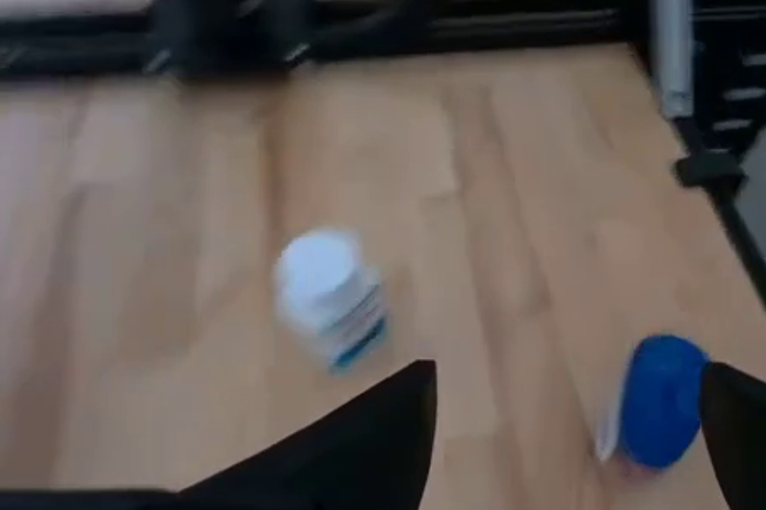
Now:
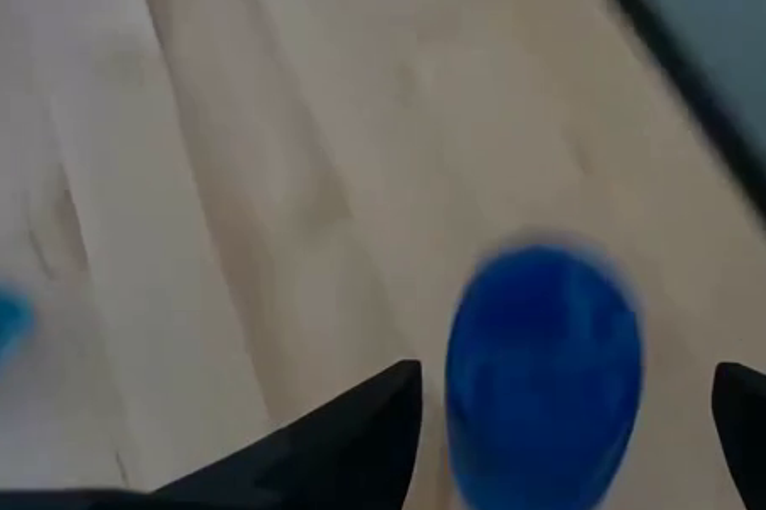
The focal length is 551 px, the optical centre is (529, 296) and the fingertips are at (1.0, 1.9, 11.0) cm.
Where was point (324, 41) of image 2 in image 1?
[548, 208]
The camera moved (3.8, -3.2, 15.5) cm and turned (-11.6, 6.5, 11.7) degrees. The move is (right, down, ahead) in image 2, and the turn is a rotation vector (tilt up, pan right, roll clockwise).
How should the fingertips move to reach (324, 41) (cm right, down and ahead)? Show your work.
Same point in image 1: (548, 208)
Lens distortion: small
Corrected for the turn = (548, 208) rotated by (11.6, -6.5, -11.7) degrees = (454, 92)
Disparity in x = 454 - 324 = 130 px
Pixels from centre = 454 - 529 = -75 px
Depth = (focal length * move right - pixels from centre * move ahead) / disparity = (551 * 3.8 - (-75) * 15.5) / 130 = (2093.8 - (-1162.5)) / 130 = 3256.3 / 130 = 25.0 cm
Right of the camera ≈ -9.4 cm
Down from the camera ≈ -11.7 cm
Offset = (right, down, depth) - fingertips = (-9.4, -11.7, 25.0) - (1.0, 1.9, 11.0) = (-10.4, -13.6, 14.0) cm
Would the fingertips close on that exact spot? no
